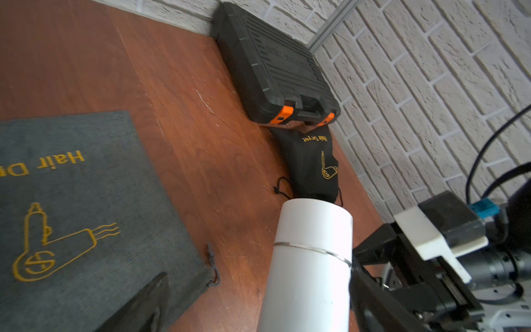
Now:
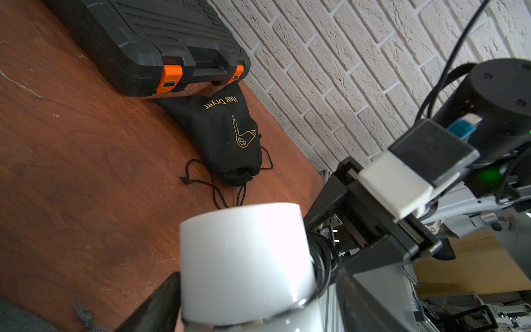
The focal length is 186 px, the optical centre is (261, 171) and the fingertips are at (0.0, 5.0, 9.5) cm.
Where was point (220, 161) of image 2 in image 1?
[306, 184]
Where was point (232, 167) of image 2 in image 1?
[314, 191]
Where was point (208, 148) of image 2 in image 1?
[299, 171]
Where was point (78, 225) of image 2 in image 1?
[215, 195]
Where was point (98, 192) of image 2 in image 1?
[228, 179]
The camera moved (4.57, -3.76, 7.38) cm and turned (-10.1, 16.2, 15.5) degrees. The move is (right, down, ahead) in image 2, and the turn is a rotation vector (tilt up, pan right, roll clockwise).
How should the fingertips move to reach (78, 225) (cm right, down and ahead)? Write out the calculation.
In image 1: (215, 195)
Lens distortion: small
With the camera's turn undone = (215, 195) rotated by (10.1, -16.2, -15.5) degrees = (160, 183)
Shift in x = 160 - 78 = 82 px
Pixels from centre = 160 - 261 = -101 px
Depth = (focal length · move right - pixels from centre · move ahead) / shift = (186 · 4.57 - (-101) · 7.38) / 82 = (850.02 - (-745.38)) / 82 = 1595.4 / 82 = 19.5 cm
Right of the camera ≈ -19.3 cm
Down from the camera ≈ 5.3 cm
From the fingertips = (right, down, depth) - fingertips = (-19.3, 5.3, 19.5) - (0.0, 5.0, 9.5) = (-19.3, 0.3, 10.0) cm
Between the fingers? no
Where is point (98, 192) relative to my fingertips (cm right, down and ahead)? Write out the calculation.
In image 1: (228, 179)
Lens distortion: small
With the camera's turn undone = (228, 179) rotated by (10.1, -16.2, -15.5) degrees = (169, 163)
Shift in x = 169 - 98 = 71 px
Pixels from centre = 169 - 261 = -92 px
Depth = (focal length · move right - pixels from centre · move ahead) / shift = (186 · 4.57 - (-92) · 7.38) / 71 = (850.02 - (-678.96)) / 71 = 1528.98 / 71 = 21.5 cm
Right of the camera = (x - centre x) · depth / focal length = (98 - 261) · 21.5 / 186 = -18.8 cm
Down from the camera = (y - centre y) · depth / focal length = (192 - 171) · 21.5 / 186 = 2.4 cm
From the fingertips = (right, down, depth) - fingertips = (-18.8, 2.4, 21.5) - (0.0, 5.0, 9.5) = (-18.8, -2.6, 12.0) cm
Between the fingers? no
